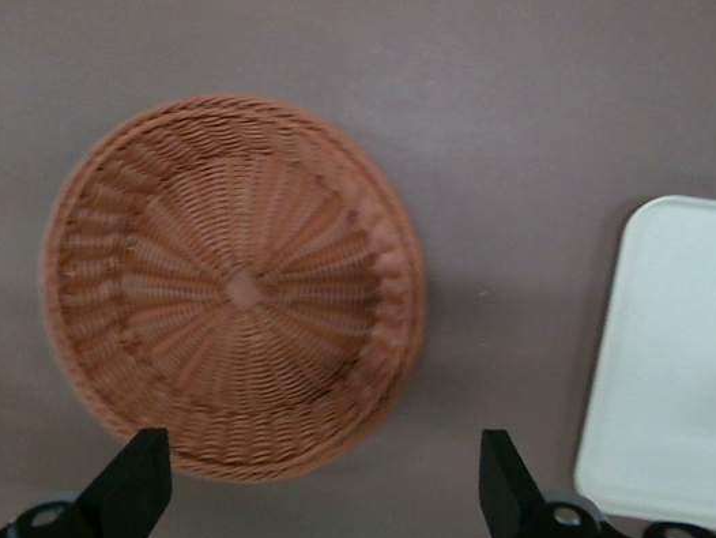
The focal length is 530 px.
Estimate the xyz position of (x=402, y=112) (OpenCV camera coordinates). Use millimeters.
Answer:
(35, -124, 417)

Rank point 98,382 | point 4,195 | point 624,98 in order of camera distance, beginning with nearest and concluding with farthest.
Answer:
1. point 624,98
2. point 98,382
3. point 4,195

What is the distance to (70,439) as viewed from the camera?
487 millimetres

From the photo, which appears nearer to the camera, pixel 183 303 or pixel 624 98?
pixel 624 98

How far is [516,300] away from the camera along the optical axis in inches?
16.93

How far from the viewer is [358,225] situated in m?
0.42

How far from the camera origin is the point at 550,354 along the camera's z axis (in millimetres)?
434

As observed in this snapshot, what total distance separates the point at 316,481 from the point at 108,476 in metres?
0.38

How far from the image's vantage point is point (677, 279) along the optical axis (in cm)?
41.2

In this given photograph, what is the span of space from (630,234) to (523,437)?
7.46 inches

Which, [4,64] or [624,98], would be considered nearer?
[624,98]

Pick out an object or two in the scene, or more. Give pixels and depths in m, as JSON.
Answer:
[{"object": "basket", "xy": [236, 286], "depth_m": 0.438}, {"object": "tray", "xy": [690, 356], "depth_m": 0.420}]

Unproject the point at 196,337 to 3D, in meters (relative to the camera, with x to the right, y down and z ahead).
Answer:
(-0.136, 0.057, 0.448)

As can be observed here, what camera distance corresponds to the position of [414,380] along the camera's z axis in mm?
448

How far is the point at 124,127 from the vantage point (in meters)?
0.38

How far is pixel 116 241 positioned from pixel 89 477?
8.94 inches

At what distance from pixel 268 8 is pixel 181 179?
15.2cm

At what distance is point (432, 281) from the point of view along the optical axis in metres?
0.43
